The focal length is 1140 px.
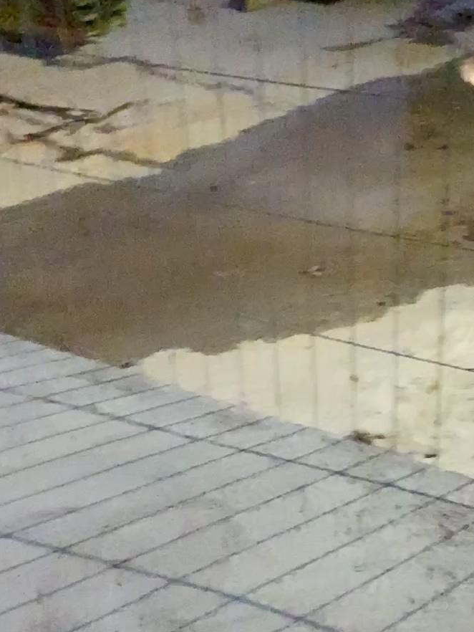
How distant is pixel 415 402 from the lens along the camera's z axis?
10.4 feet

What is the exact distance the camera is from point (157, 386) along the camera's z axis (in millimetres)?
2935

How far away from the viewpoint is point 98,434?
2.68 m

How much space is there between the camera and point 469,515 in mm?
2279

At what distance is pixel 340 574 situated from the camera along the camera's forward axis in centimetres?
216

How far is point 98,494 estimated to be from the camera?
2.47 meters

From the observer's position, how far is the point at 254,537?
229cm

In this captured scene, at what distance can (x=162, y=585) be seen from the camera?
7.16ft
